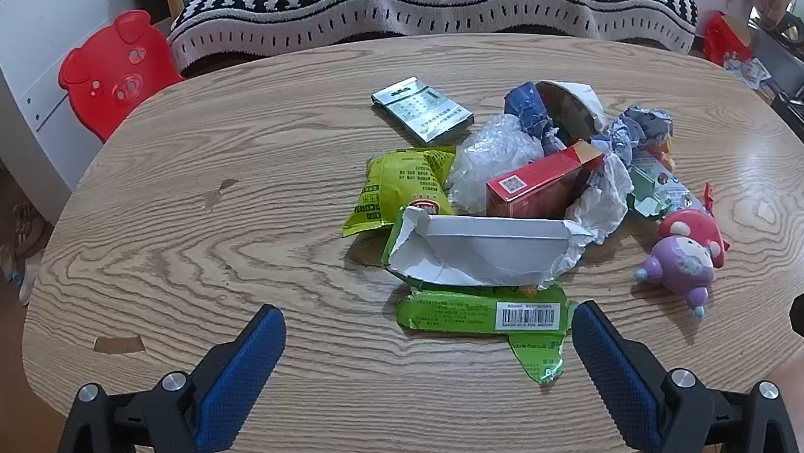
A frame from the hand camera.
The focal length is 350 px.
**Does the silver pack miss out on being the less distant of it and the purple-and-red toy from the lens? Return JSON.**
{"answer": "yes"}

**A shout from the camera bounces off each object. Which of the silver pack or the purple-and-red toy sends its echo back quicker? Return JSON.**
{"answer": "the purple-and-red toy"}

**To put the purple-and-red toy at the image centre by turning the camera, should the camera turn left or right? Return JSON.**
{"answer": "right"}

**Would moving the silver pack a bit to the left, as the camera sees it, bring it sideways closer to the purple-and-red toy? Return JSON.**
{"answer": "no"}

